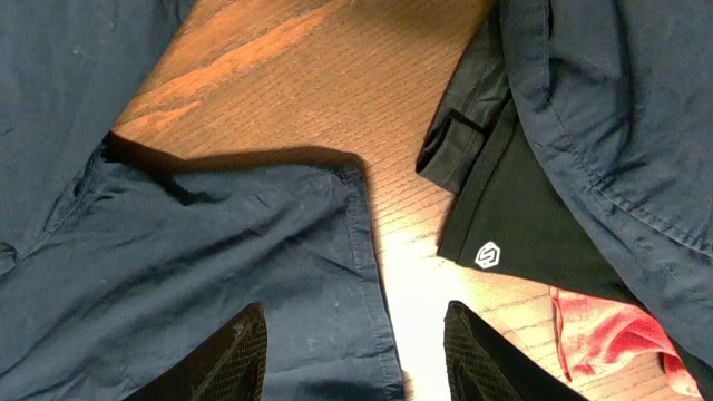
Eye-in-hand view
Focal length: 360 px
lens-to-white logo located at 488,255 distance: 24.5 cm
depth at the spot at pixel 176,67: 26.4 cm
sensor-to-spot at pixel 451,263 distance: 26.0 cm
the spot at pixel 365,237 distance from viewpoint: 26.4 cm
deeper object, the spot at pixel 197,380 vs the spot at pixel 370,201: The spot at pixel 370,201
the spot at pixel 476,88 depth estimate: 23.2 cm
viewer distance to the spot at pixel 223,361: 6.7 cm
